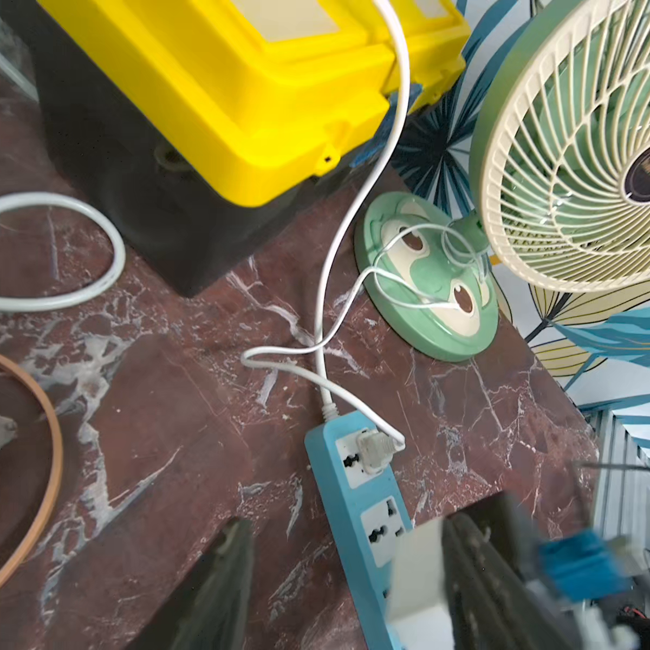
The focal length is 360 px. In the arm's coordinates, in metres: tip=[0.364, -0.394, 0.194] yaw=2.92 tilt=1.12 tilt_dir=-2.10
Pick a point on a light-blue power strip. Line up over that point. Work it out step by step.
Light-blue power strip: at (367, 515)
Spot straight below the gripper: (192, 553)
Gap right in the image: about 0.107 m
Gap up in the image: about 0.022 m
Image right, in the arm's axes = (cos(yaw), sin(yaw)) = (cos(2.92), sin(2.92)) = (-0.976, 0.220)
Image up, in the arm's axes = (-sin(yaw), cos(yaw)) = (-0.220, -0.976)
Move = gap right * image right + gap up * image up = 0.107 * (-0.976, 0.220) + 0.022 * (-0.220, -0.976) = (-0.109, 0.002) m
New position = tip + move = (0.364, -0.394) + (-0.109, 0.002) = (0.255, -0.392) m
Distance to move = sqrt((-0.109)^2 + 0.002^2) = 0.109 m
Lined up already (within 0.02 m)? 0.109 >= 0.02, so no
